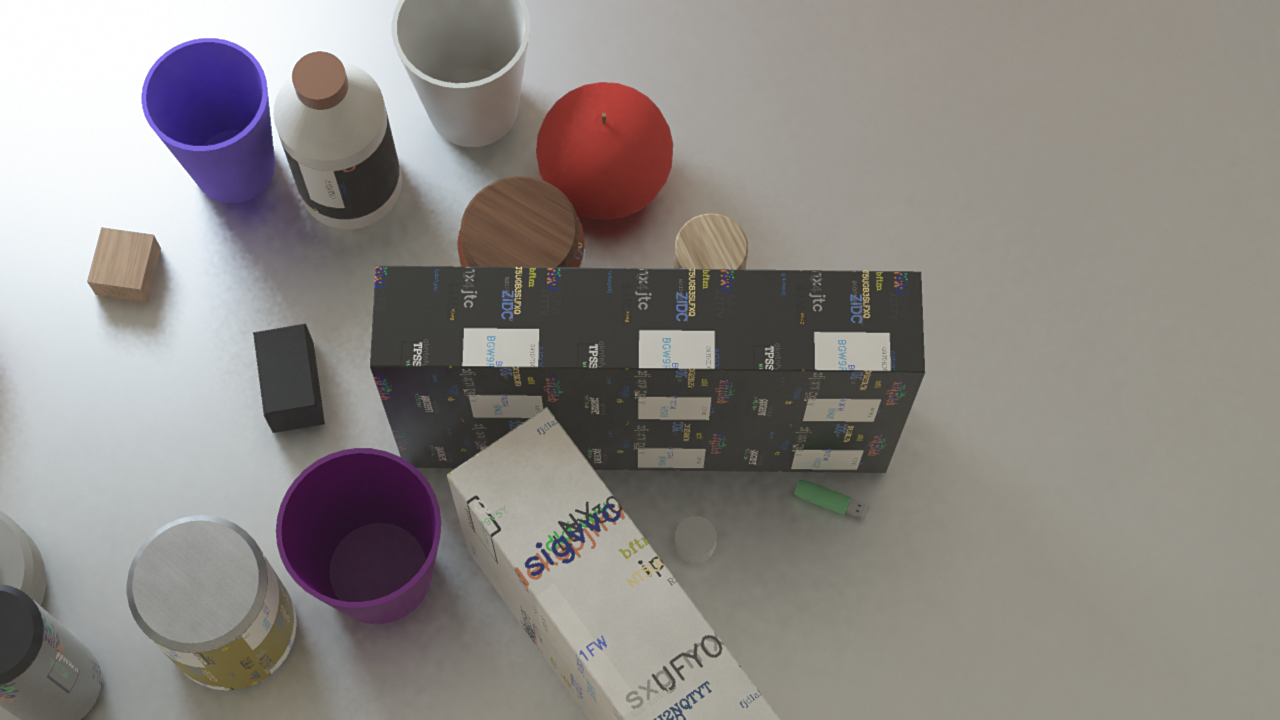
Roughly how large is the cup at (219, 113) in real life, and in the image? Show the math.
Actual size ≈ 10.2 cm
Edge pixels: (168, 50), (271, 177)
Size in the image = √((271 − 168)² + (177 − 50)²) = 164 px
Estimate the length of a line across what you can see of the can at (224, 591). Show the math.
Actual size ≈ 7.1 cm
Edge pixels: (162, 651), (263, 554)
Size in the image = √((263 − 162)² + (651 − 554)²) = 140 px
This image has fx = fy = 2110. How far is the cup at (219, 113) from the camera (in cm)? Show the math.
Depth = focal length × actual size ÷ size in the image = 2110 × 10.2 ÷ 164 = 131.2 cm
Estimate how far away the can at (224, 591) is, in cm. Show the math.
Depth = focal length × actual size ÷ size in the image = 2110 × 7.1 ÷ 140 = 107.0 cm
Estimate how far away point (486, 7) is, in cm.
126.6
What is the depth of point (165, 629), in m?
1.09
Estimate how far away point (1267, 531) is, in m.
1.23
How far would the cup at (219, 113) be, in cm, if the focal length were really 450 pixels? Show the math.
Depth = focal length × actual size ÷ size in the image = 450 × 10.2 ÷ 164 = 28.0 cm
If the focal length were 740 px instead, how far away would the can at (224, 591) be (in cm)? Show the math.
Depth = focal length × actual size ÷ size in the image = 740 × 7.1 ÷ 140 = 37.5 cm
